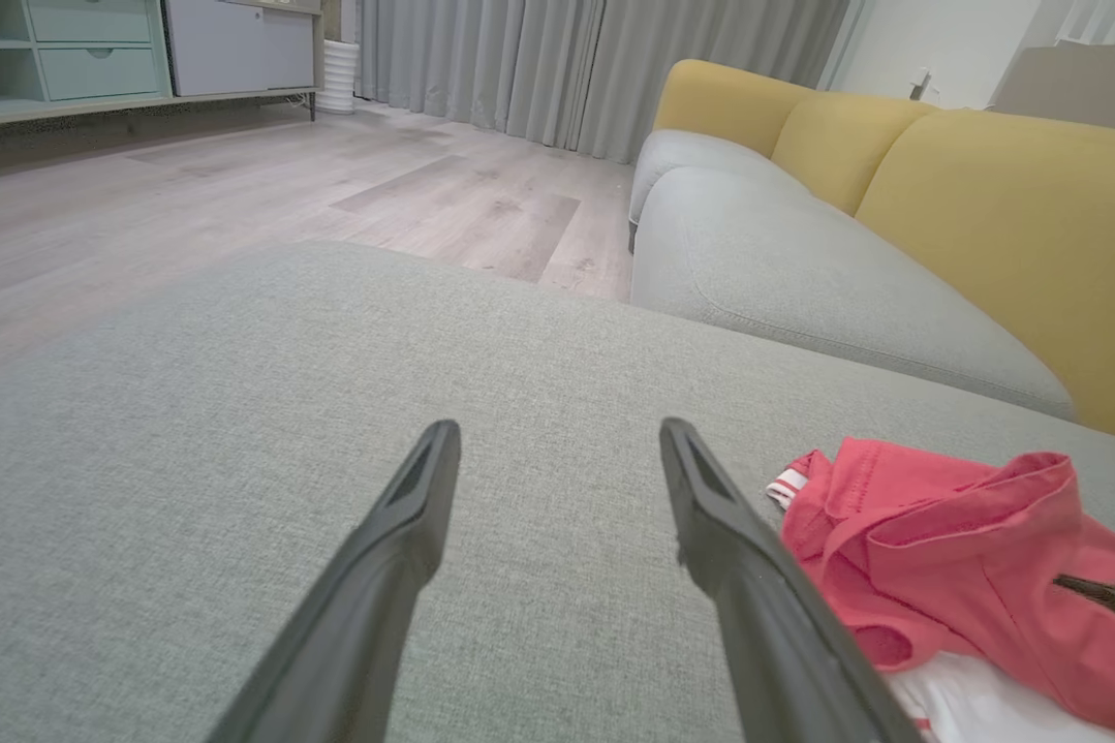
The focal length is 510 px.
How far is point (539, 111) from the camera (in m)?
3.380
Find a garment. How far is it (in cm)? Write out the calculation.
Position in the image: (929, 518)
Opposite edges: (988, 663), (1039, 452)
Size in the image = √((1039 − 988)² + (663 − 452)²) = 217 px
Real size ≈ 8.6 cm
Distance = focal length × real size / size in the image = 510 × 8.6 / 217 = 20.2 cm
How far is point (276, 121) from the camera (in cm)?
242.7
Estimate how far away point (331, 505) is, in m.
0.212
